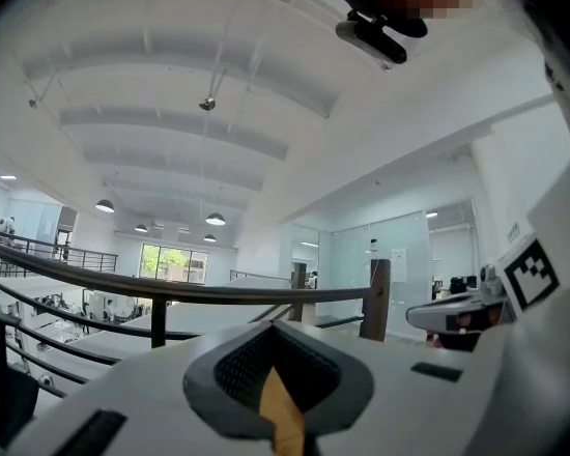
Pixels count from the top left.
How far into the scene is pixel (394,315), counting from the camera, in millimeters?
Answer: 2517 mm.
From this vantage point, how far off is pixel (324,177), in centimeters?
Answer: 217 cm.
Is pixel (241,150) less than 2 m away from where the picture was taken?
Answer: No.
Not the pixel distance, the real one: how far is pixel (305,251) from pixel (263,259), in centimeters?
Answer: 123 cm.
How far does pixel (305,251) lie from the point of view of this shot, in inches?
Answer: 177 in.
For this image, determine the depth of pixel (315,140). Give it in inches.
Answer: 99 in.
